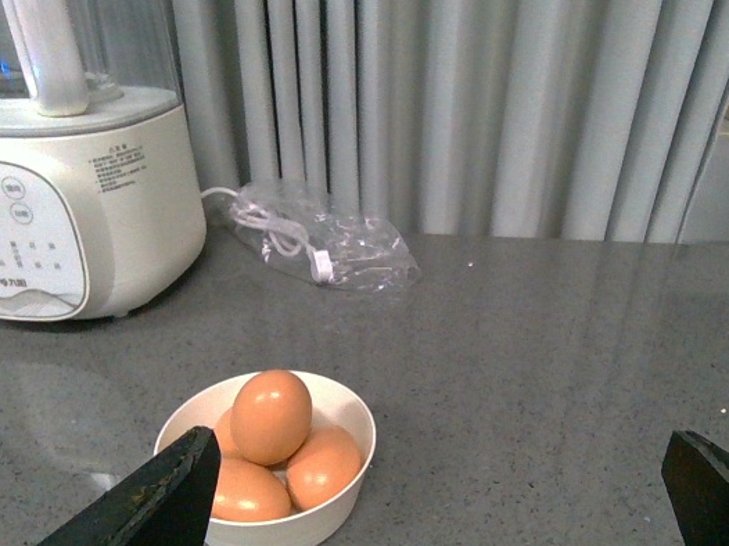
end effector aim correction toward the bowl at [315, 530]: 43 mm to the left and 158 mm down.
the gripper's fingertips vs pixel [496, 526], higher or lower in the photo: Higher.
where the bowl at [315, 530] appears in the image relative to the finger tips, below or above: Below.
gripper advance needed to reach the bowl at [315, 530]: 110 mm.
